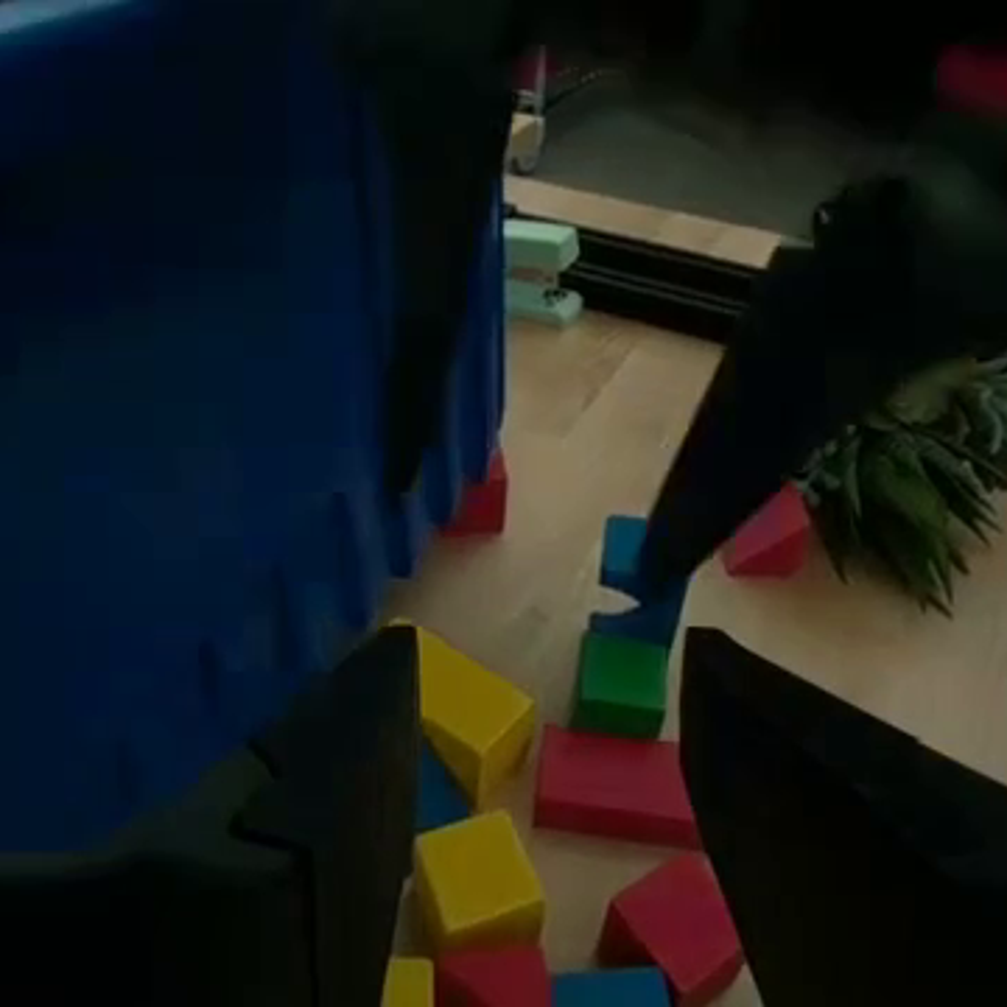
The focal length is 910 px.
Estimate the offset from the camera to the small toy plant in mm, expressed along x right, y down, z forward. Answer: (178, -14, 373)
